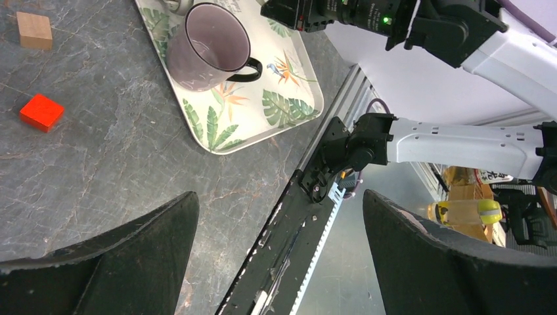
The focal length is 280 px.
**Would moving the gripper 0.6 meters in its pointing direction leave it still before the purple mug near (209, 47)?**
No

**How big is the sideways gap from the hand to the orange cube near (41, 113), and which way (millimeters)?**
For the orange cube near (41, 113): 232 millimeters left.

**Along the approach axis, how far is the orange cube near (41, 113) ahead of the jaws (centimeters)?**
The orange cube near (41, 113) is 12.9 centimeters ahead.

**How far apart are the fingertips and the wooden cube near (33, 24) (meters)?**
Looks like 0.321 meters.

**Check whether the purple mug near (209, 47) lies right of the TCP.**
No

